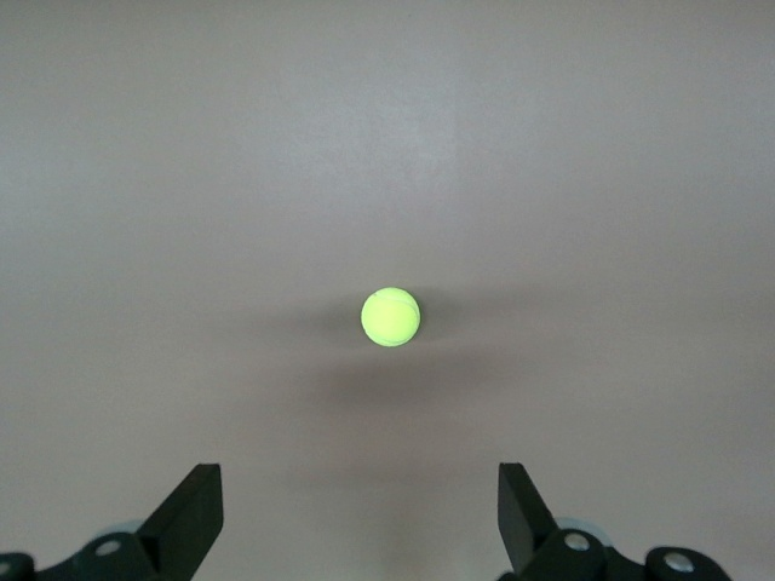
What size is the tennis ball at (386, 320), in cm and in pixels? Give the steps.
Physical span ≈ 6.1 cm
Edge pixels: (369, 338), (411, 297)
Span in pixels = √((411 - 369)² + (338 - 297)²) = 59 px
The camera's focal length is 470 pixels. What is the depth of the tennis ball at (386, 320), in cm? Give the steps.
Distance from the camera = focal length · physical span / span in pixels = 470 · 6.1 / 59 = 48.6 cm
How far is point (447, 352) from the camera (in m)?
0.570
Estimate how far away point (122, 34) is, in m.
0.511
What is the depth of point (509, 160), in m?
0.527
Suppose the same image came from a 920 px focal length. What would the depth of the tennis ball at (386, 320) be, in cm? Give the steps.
Distance from the camera = focal length · physical span / span in pixels = 920 · 6.1 / 59 = 95.1 cm
